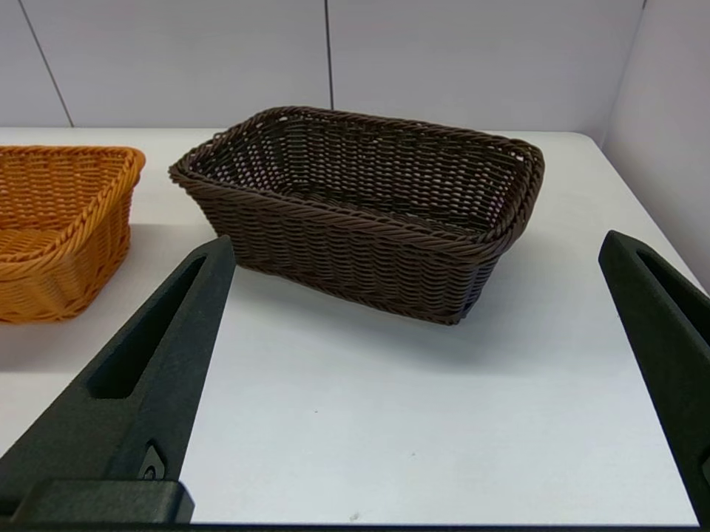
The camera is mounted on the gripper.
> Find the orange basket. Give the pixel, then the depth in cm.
x=9, y=222, 50 cm
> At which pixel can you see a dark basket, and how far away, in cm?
x=356, y=193, 52 cm
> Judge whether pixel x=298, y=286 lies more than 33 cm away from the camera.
yes
